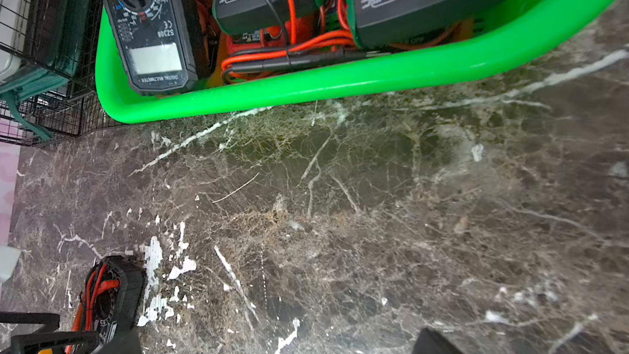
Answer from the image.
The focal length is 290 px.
### Which gripper side, right or left, should face the black multimeter at pixel (156, 25) for a sideways push, as the camera sees it?
Left

### If you pull the black multimeter at pixel (156, 25) toward the centre of the photo, on which side of it are you, left or right?
Right

